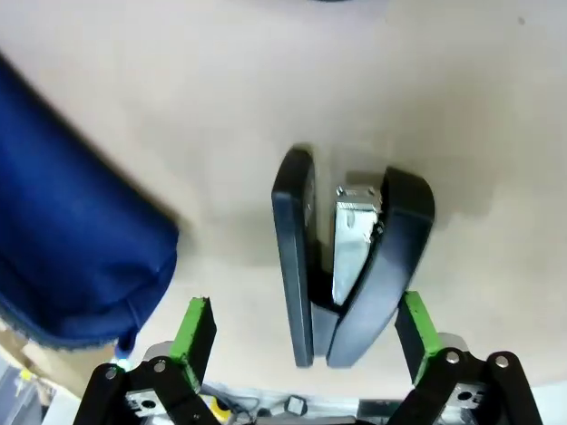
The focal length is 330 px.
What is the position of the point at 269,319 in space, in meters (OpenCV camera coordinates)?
(-0.009, 0.068, 0.203)

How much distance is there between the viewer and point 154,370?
0.090m

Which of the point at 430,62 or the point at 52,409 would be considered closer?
the point at 430,62

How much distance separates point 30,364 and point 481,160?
547 millimetres

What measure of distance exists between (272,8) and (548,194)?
12.8 centimetres

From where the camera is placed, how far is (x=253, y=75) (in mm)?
113

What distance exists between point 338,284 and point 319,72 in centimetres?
8.3

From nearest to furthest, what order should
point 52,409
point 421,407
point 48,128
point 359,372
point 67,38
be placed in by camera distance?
point 421,407 < point 67,38 < point 48,128 < point 359,372 < point 52,409

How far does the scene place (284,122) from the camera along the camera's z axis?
0.121m

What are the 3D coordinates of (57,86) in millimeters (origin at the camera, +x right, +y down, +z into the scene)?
(-117, -66, 135)

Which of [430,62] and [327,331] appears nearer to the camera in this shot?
[430,62]

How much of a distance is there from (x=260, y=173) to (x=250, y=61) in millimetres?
47

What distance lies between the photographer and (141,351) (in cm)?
31.5

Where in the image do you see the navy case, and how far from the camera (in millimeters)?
(69, 232), 140 millimeters

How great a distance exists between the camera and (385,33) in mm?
92

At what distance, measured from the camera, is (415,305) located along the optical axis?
4.75 inches

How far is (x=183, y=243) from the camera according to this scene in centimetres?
17.9

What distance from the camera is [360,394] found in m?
0.245
